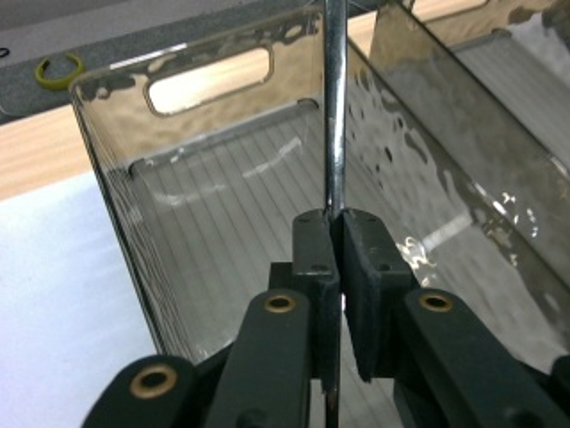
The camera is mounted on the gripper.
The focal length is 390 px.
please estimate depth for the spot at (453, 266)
Estimated at 215 millimeters.
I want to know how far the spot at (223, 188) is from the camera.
Somewhere near 264 millimeters.
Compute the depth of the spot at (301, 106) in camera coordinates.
Close to 300 millimeters.
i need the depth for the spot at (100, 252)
It's about 244 millimeters away.
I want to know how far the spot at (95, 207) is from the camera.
That's 261 millimeters.
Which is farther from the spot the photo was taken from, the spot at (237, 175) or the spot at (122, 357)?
The spot at (237, 175) is the farther one.
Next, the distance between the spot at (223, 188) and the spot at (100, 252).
About 86 millimeters apart.
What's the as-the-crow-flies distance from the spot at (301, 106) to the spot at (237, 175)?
They're about 79 millimeters apart.
